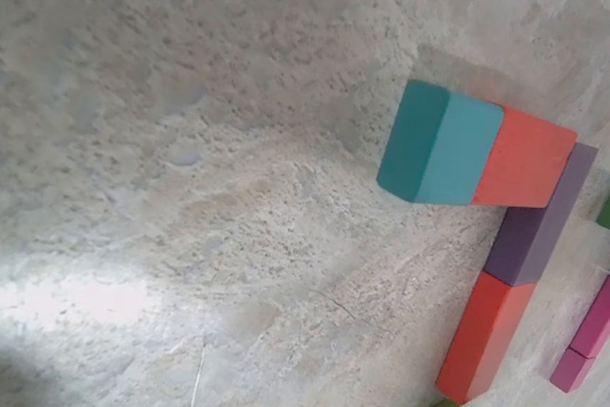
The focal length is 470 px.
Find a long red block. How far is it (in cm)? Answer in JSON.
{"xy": [497, 301], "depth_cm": 20.1}
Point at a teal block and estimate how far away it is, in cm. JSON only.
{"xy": [447, 125], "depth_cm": 12.3}
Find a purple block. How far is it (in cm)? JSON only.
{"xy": [530, 229], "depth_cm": 18.9}
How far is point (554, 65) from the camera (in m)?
0.173
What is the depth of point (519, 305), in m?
0.211
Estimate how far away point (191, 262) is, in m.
0.106
